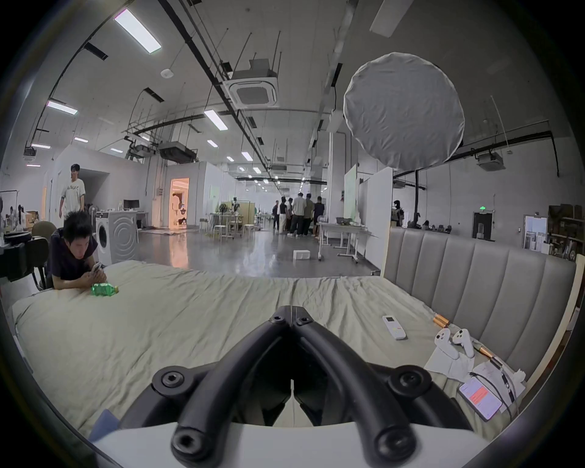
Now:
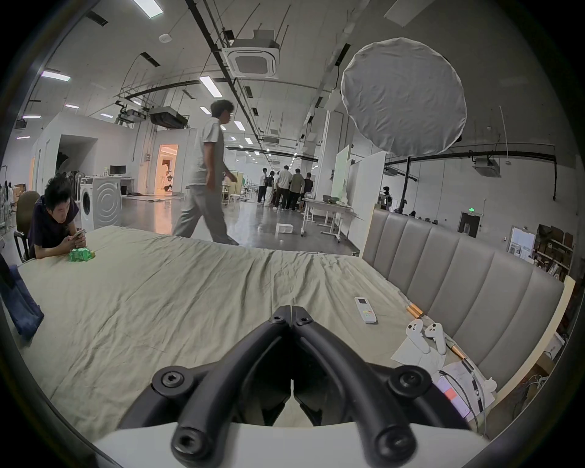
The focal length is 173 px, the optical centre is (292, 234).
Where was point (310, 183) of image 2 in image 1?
[321, 206]
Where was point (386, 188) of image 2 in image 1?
[396, 202]
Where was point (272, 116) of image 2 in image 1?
[277, 144]
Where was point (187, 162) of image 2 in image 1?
[199, 195]
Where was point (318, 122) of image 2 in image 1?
[322, 145]
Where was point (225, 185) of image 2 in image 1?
[239, 216]
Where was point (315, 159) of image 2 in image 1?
[323, 182]
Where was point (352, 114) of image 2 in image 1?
[358, 136]
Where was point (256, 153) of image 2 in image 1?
[265, 181]
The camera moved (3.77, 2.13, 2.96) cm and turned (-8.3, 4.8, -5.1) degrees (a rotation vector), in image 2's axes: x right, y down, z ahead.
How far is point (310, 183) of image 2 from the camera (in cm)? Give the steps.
Match in image 1: (321, 206)
Lens distortion: small
Without the rotation = (321, 206) rotated by (8.3, -4.8, 5.1) degrees = (311, 182)
Parallax in x = 311 - 310 = 1 px, too small to triangulate
Estimated depth ≈ 677.1 cm
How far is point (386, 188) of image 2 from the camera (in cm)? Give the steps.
Match in image 1: (396, 202)
Lens distortion: too large to triangulate
Estimated depth ≈ 480.0 cm
